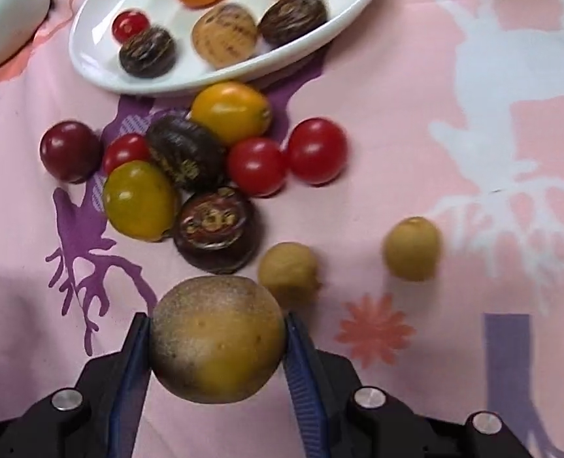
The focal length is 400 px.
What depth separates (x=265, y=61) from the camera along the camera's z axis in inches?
7.74

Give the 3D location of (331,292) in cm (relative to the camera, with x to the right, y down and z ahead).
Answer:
(2.2, 2.8, 18.0)

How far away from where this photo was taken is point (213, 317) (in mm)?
104

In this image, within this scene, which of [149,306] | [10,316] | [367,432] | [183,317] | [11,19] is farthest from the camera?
[11,19]

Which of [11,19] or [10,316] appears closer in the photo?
[10,316]

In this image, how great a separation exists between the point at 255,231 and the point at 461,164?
0.11m

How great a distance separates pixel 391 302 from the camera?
0.562ft

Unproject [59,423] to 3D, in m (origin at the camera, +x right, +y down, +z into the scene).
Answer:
(-0.042, 0.039, 0.063)

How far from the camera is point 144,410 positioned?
174mm

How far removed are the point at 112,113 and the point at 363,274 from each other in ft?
0.65

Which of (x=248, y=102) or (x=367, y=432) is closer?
(x=367, y=432)

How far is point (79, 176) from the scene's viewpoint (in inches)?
9.11

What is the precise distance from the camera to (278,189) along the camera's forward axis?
19.7cm

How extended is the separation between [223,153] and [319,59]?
0.09 metres

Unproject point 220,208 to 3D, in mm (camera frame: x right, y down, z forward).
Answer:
(-29, -10, 187)

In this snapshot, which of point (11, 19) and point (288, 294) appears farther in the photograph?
point (11, 19)

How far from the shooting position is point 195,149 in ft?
0.60

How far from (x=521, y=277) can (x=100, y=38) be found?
334 mm

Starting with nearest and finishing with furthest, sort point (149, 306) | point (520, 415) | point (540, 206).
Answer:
point (520, 415) < point (540, 206) < point (149, 306)

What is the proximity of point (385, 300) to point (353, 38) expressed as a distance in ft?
0.53

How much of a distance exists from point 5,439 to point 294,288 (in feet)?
0.41

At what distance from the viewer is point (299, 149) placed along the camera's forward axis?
7.31 inches

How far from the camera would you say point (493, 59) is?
19.9cm
